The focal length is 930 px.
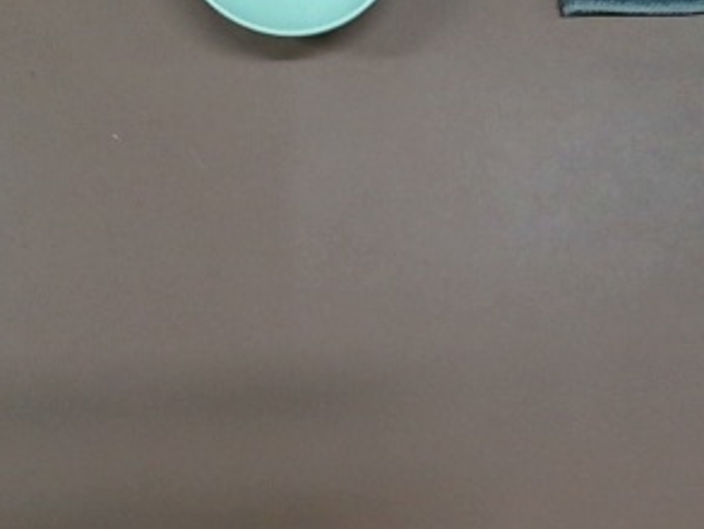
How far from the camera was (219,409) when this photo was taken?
0.60 meters

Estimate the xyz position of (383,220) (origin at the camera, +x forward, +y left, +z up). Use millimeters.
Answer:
(595, -20, 26)

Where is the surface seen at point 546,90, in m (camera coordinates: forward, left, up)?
(0.585, -0.121, 0.106)

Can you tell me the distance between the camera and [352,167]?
59.7cm

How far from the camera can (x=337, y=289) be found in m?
0.60

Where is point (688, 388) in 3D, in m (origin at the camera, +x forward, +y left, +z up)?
(0.576, -0.215, -0.079)

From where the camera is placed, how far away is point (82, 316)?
61.3cm

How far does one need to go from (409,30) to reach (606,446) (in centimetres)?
28.9

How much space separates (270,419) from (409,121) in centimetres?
20.8

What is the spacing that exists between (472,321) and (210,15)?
0.817 feet

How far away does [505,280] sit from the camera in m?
0.59

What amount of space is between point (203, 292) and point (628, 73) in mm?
299

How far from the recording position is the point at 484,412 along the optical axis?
1.929 feet

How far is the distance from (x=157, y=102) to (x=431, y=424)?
0.27m

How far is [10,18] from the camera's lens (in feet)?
2.02

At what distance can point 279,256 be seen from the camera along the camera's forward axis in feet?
1.97

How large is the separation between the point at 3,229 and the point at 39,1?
14.3cm

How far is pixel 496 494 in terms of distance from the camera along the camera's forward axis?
23.10 inches
